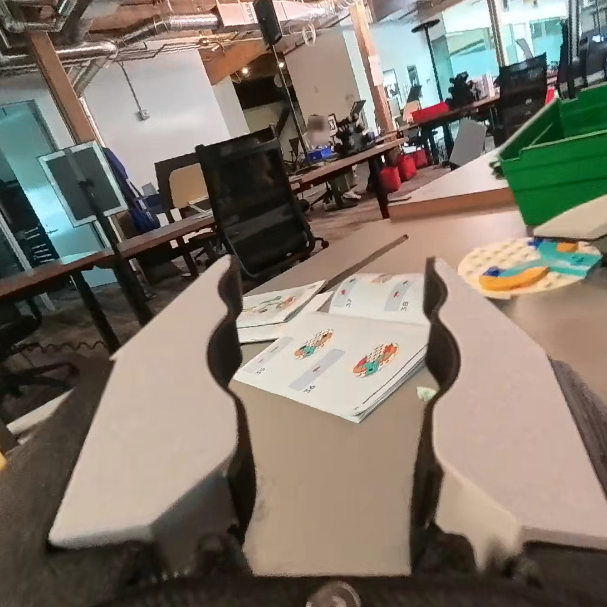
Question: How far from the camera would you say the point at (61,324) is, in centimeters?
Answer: 472 centimeters.

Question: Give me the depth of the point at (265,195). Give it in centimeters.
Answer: 231 centimeters.

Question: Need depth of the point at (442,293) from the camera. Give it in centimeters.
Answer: 11 centimeters.

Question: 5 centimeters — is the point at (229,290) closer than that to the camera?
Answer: No.

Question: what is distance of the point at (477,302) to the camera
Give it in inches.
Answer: 4 inches.

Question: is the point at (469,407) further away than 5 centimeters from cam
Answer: Yes.

